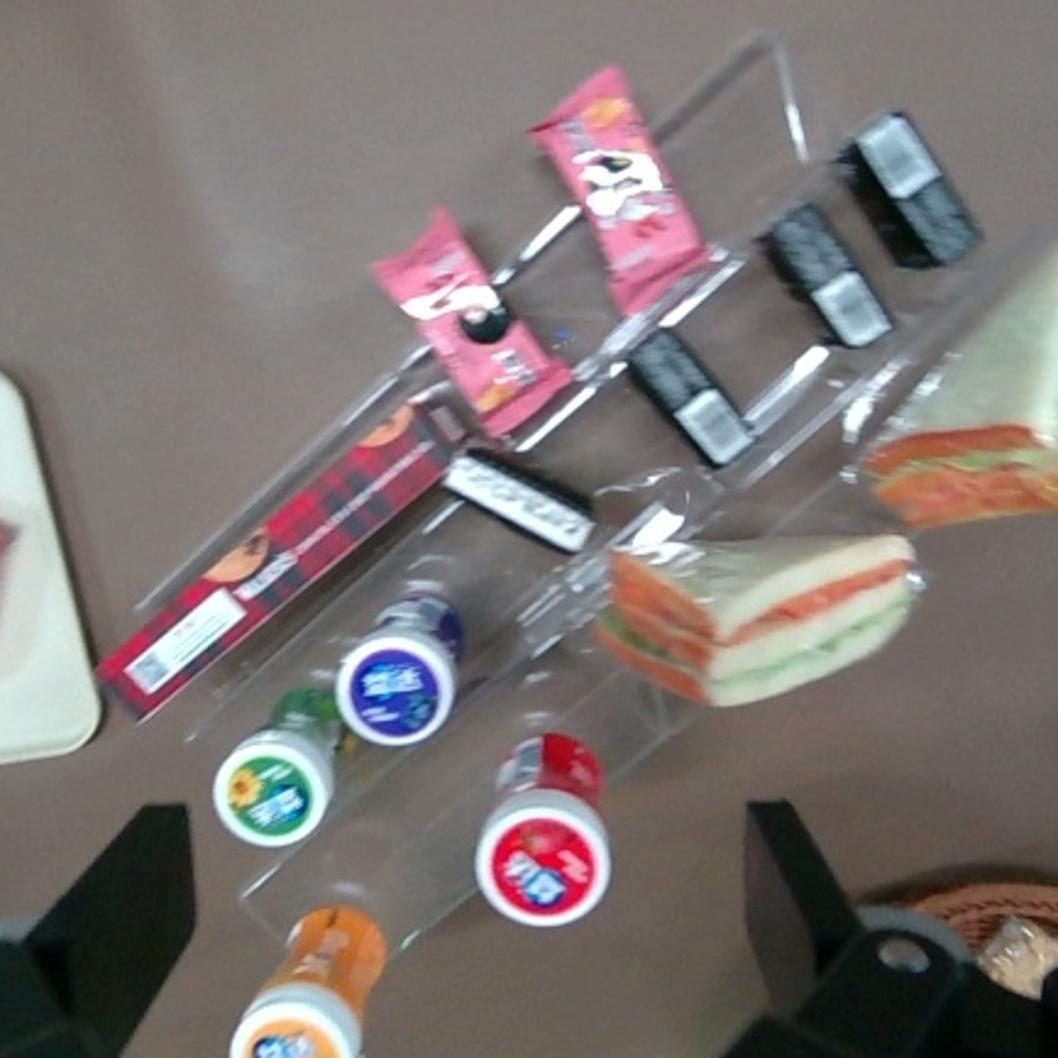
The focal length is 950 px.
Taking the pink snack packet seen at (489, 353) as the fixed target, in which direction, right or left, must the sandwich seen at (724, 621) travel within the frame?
left
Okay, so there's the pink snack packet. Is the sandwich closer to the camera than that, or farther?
closer
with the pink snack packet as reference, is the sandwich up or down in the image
down
